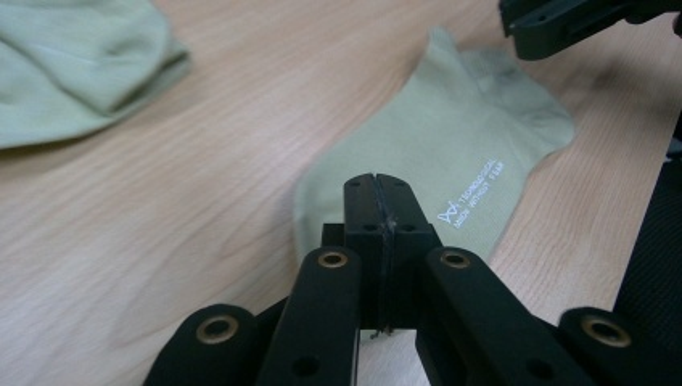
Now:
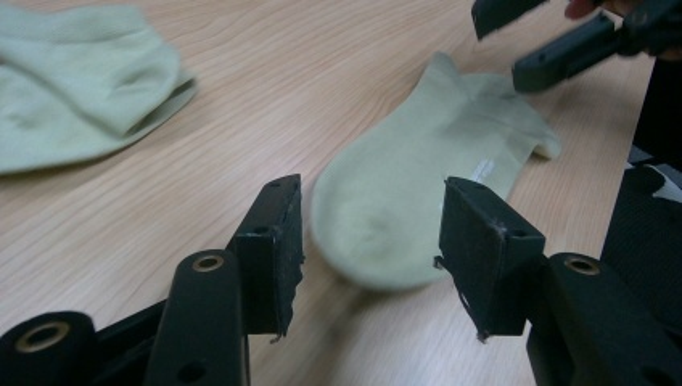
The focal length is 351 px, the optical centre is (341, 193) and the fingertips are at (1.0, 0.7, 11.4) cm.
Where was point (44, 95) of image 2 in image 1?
[21, 66]
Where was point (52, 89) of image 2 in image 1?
[30, 58]
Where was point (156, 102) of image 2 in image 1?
[143, 76]
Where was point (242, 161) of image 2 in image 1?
[237, 144]
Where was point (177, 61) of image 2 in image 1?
[167, 31]
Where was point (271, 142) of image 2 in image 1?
[270, 123]
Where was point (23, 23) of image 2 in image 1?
out of view
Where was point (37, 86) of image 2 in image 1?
[14, 54]
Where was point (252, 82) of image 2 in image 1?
[252, 55]
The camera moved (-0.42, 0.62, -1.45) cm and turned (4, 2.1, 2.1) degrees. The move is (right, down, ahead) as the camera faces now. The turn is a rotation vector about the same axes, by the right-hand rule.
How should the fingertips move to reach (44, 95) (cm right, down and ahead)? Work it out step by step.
Match in image 1: (21, 66)
Lens distortion: small
With the camera's turn undone = (21, 66) rotated by (-4, -2.1, -2.1) degrees = (0, 101)
Disparity in x = 0 - 44 = -44 px
Pixels from centre = 0 - 341 = -341 px
Depth = (focal length * move right - pixels from centre * move ahead) / disparity = (351 * (-0.42) - (-341) * (-1.45)) / (-44) = (-147.42 - 494.45) / (-44) = -641.87 / (-44) = 14.6 cm
Right of the camera = (x - centre x) * depth / focal length = (44 - 341) * 14.6 / 351 = -12.4 cm
Down from the camera = (y - centre y) * depth / focal length = (95 - 193) * 14.6 / 351 = -4.1 cm
From the fingertips = (right, down, depth) - fingertips = (-12.4, -4.1, 14.6) - (1.0, 0.7, 11.4) = (-13.4, -4.8, 3.2) cm
Would closing now pinch that exact spot? no
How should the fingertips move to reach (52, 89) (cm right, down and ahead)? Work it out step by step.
Match in image 1: (30, 58)
Lens distortion: small
With the camera's turn undone = (30, 58) rotated by (-4, -2.1, -2.1) degrees = (10, 93)
Disparity in x = 10 - 52 = -42 px
Pixels from centre = 10 - 341 = -331 px
Depth = (focal length * move right - pixels from centre * move ahead) / disparity = (351 * (-0.42) - (-331) * (-1.45)) / (-42) = (-147.42 - 479.95) / (-42) = -627.37 / (-42) = 14.9 cm
Right of the camera ~ -12.4 cm
Down from the camera ~ -4.5 cm
From the fingertips = (right, down, depth) - fingertips = (-12.4, -4.5, 14.9) - (1.0, 0.7, 11.4) = (-13.4, -5.2, 3.5) cm
Would closing now pinch that exact spot? no
